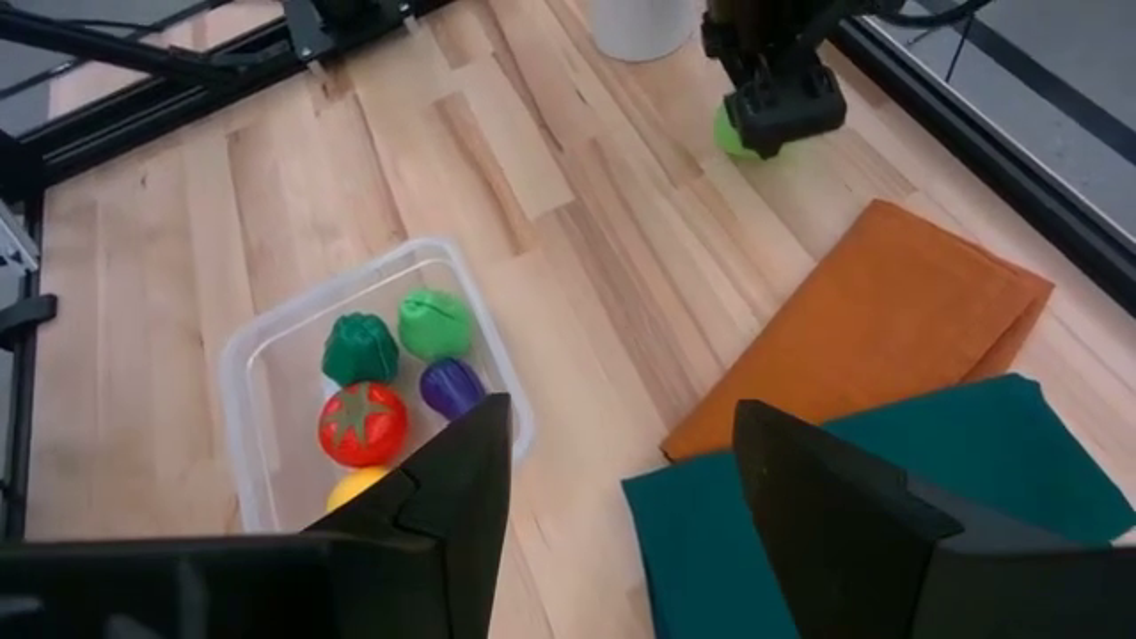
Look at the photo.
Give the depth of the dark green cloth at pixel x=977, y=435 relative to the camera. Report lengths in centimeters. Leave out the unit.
30.9
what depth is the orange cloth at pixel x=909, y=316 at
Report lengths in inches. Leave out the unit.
14.0
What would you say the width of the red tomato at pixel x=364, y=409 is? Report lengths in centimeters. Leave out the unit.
5.2
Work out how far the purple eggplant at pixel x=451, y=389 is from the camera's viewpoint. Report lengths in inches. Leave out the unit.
14.3
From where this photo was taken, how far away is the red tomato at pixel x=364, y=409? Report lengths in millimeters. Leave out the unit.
352
